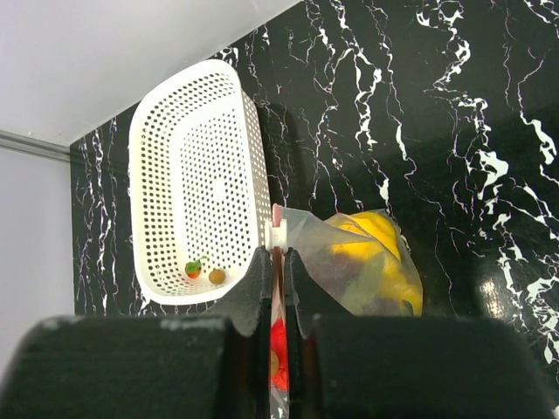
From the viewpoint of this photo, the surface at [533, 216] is 365 millimeters away.
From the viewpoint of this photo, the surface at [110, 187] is 743 millimeters away.
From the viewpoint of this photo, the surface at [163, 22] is 554 millimeters away.
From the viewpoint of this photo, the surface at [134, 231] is 552 millimeters away.
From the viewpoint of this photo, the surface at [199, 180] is 608 millimeters away.
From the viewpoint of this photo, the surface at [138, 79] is 674 millimeters away.
